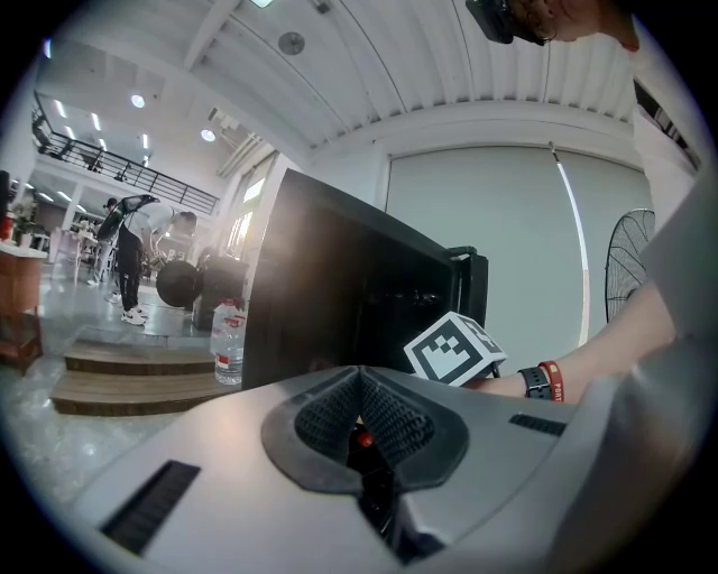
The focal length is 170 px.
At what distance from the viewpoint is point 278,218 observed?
0.164 meters

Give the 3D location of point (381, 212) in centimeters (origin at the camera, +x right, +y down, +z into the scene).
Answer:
(3.4, -11.0, 24.2)

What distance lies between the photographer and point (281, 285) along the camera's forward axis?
0.548 ft

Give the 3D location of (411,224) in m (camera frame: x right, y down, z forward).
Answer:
(0.501, -0.585, 1.549)

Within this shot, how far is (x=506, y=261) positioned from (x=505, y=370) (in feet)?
2.837

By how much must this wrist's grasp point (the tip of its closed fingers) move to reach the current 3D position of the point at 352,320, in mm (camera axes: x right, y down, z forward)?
(-30, 66, 459)

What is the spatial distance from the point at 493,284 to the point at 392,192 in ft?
4.449

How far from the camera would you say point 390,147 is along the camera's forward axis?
1.674 meters

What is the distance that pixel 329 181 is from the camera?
1.915 metres

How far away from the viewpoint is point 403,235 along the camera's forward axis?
0.266 meters

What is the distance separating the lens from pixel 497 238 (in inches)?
45.49

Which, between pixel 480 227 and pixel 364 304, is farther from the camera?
pixel 480 227

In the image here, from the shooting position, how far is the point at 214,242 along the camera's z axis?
4650 mm

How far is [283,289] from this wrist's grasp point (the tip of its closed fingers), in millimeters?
116

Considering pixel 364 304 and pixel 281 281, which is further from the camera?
pixel 364 304

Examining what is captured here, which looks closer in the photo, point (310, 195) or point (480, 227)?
point (310, 195)

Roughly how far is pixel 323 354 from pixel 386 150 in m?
2.245

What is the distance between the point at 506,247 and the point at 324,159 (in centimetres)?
244.2

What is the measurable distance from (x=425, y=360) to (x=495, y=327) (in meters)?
1.398

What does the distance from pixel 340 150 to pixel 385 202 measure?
1070 mm

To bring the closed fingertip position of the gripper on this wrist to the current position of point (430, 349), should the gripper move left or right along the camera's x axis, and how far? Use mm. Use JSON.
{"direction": "right", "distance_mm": 59}

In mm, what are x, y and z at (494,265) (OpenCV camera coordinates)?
(1087, -162, 1153)

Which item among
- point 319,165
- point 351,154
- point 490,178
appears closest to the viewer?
point 490,178

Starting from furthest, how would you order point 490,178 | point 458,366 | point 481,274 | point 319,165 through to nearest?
point 319,165 → point 490,178 → point 481,274 → point 458,366

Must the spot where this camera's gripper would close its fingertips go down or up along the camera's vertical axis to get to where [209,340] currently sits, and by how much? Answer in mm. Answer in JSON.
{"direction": "down", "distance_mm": 550}

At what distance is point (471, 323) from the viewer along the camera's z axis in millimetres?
163

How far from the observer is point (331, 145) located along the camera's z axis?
1911 mm
